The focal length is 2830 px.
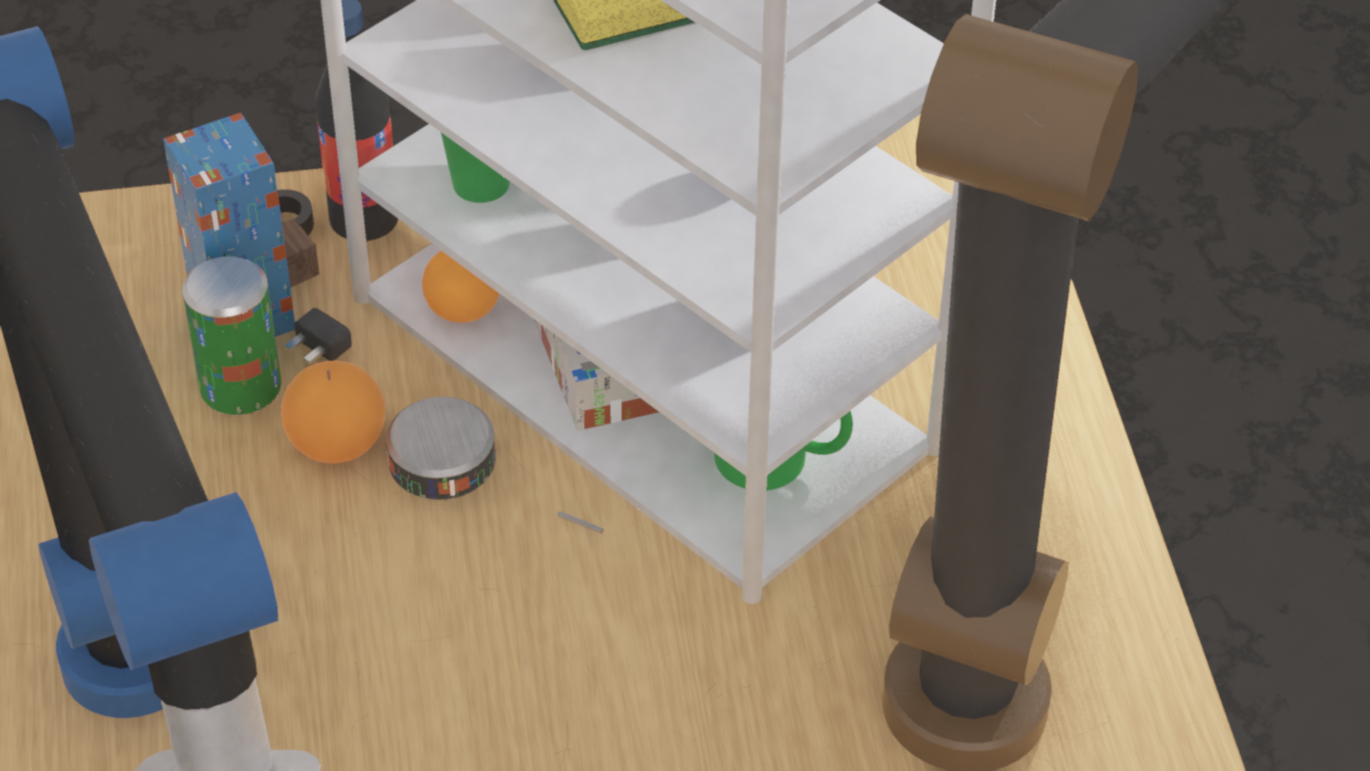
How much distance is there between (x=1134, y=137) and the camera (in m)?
3.85

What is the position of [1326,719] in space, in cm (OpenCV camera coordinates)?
(72.3, 37.7, 318.6)

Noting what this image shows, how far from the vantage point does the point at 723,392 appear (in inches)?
82.83

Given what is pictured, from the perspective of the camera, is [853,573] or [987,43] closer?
[987,43]

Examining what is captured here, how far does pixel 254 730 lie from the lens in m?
1.67

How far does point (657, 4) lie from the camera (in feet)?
6.43

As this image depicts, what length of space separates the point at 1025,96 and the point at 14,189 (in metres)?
0.63

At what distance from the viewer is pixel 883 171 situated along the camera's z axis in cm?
207.7

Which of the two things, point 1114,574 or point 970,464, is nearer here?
point 970,464

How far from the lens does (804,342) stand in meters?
2.14

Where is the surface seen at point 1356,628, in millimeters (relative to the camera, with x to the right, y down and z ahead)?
(779, 282, 3275)

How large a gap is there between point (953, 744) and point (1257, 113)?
2055 mm

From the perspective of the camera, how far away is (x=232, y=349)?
7.258 ft

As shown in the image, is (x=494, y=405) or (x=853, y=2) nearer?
(x=853, y=2)

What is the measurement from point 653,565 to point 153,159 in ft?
5.98

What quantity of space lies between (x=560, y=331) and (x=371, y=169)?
23.6cm

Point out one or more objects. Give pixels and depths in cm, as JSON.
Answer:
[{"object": "plug", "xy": [320, 336], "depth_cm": 230.1}, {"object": "box", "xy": [230, 204], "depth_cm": 220.8}]

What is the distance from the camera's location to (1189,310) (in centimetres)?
362.3
